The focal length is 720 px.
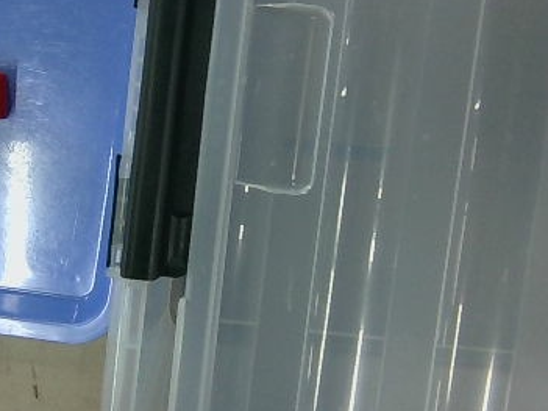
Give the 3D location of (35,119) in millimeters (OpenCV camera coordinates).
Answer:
(-162, -58, 476)

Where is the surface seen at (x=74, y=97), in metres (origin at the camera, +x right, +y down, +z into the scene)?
(-0.135, -0.073, 0.477)

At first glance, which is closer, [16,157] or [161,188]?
[161,188]

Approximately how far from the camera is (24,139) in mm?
477

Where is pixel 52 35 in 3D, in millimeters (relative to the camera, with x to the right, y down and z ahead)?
(-149, -115, 469)

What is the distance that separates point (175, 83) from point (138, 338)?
4.65 inches

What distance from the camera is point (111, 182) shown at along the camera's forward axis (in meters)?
0.45

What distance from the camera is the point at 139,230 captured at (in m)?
0.32

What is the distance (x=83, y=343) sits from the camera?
50.0 centimetres

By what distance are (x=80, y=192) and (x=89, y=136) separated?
39mm

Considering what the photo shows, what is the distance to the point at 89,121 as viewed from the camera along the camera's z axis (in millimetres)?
481

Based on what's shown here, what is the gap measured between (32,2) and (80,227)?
156 millimetres

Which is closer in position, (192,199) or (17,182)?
(192,199)

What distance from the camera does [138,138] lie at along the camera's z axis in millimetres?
319

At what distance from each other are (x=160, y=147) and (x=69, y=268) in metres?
0.21

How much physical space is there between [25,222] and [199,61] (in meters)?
0.23

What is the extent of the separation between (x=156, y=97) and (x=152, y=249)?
68 mm

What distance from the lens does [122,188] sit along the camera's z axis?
32.7cm

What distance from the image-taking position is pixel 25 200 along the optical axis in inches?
19.01

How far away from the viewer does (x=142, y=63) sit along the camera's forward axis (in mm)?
316
